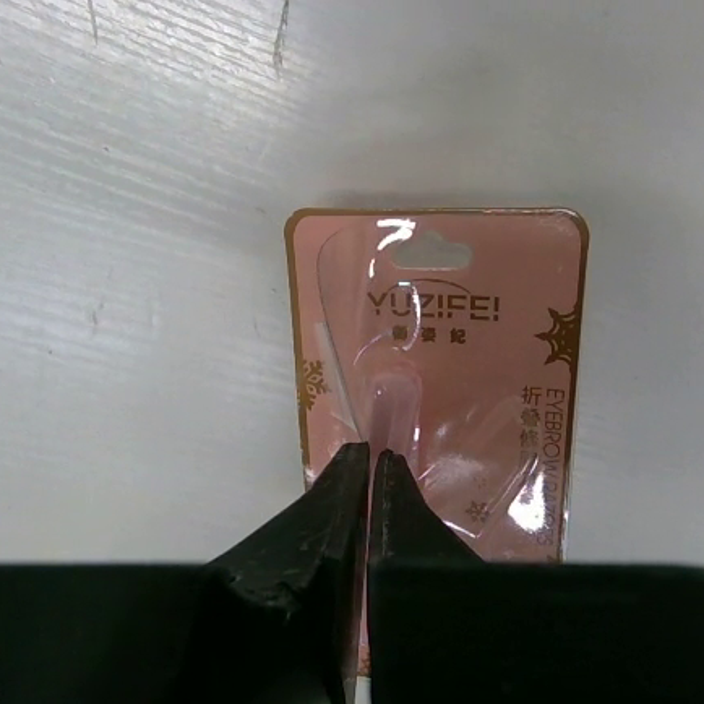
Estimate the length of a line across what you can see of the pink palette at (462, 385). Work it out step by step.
Real size ≈ 6.5 cm
Edges: (297, 385), (575, 385)
Size in pixels = 575 − 297 = 278 px
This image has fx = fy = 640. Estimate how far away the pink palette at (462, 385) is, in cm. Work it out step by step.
Distance from the camera = focal length × real size ÷ size in pixels = 640 × 6.5 ÷ 278 = 15.0 cm
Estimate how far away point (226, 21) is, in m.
0.150
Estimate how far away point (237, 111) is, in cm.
15.9
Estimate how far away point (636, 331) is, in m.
0.197
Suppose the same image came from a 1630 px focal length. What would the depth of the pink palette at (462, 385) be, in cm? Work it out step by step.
Distance from the camera = focal length × real size ÷ size in pixels = 1630 × 6.5 ÷ 278 = 38.1 cm
